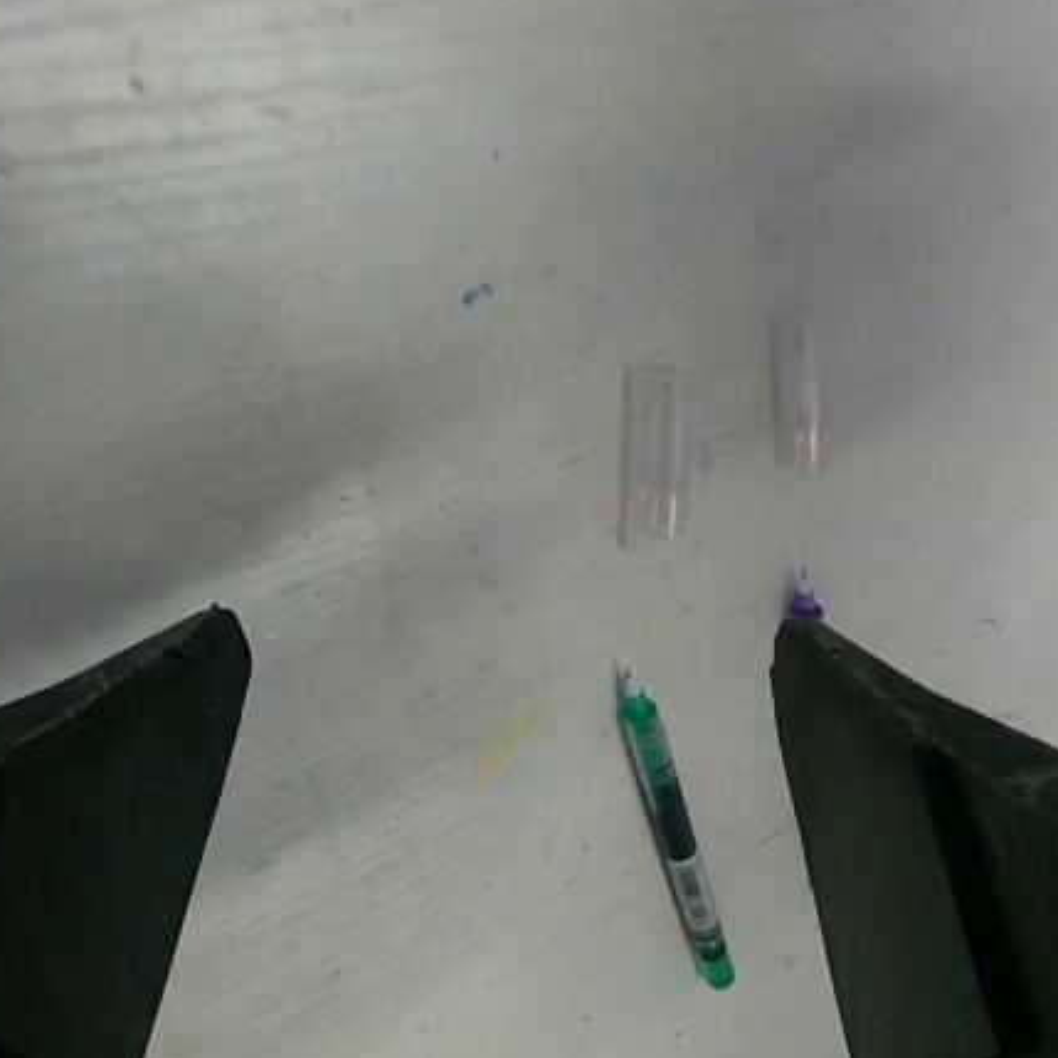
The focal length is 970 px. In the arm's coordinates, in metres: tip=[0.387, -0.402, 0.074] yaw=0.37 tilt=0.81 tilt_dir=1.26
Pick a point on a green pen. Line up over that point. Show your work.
Green pen: pixel (642, 718)
Going straight down, the gripper lands at: (349, 540)
Offset right in the picture ≈ 0.073 m
Offset up in the picture ≈ -0.057 m
Picture right, in the arm's axes = (cos(yaw), sin(yaw)) = (cos(0.37), sin(0.37)) = (0.932, 0.362)
Picture up, in the arm's axes = (-sin(yaw), cos(yaw)) = (-0.362, 0.932)
Move = offset right × picture right + offset up × picture up = 0.073 × (0.932, 0.362) + (-0.057) × (-0.362, 0.932) = (0.089, -0.027) m
Goal = tip + move = (0.387, -0.402) + (0.089, -0.027) = (0.476, -0.429) m
Length of the move = √(0.089² + (-0.027)²) = 0.093 m
Lined up to begin with (within 0.02 m)? 0.093 ≥ 0.02, so no
